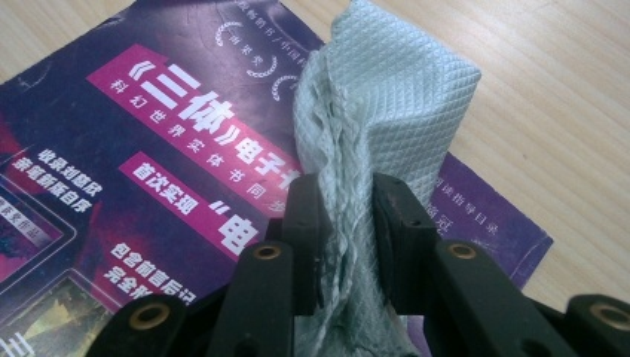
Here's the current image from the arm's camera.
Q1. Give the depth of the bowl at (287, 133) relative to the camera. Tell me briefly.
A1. I don't see a bowl.

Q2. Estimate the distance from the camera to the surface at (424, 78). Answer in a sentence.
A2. The surface at (424, 78) lies at roughly 3.9 inches from the camera.

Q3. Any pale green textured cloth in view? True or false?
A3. True.

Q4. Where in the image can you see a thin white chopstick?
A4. There isn't a thin white chopstick in this view.

